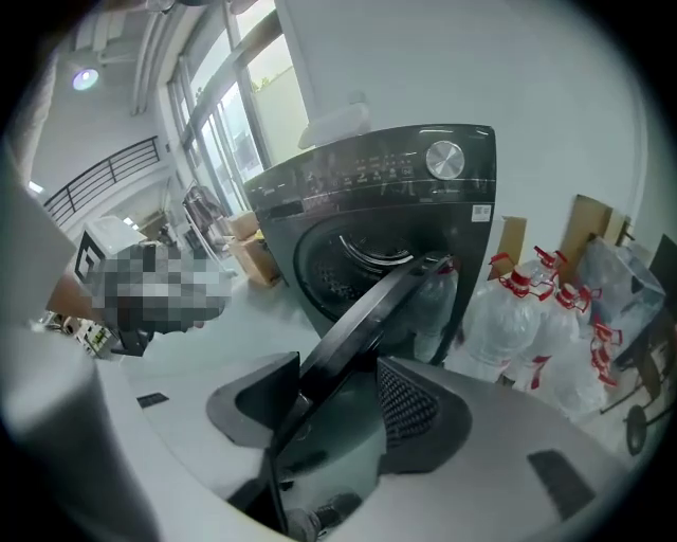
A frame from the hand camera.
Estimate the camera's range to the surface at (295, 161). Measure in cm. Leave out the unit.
29.4
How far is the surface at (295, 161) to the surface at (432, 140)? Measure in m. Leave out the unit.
0.263
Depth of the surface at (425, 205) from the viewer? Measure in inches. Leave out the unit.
10.3
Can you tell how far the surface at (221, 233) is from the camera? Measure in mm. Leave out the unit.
3168
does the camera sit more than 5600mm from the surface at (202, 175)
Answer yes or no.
no
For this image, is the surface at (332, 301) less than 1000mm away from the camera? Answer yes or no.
yes
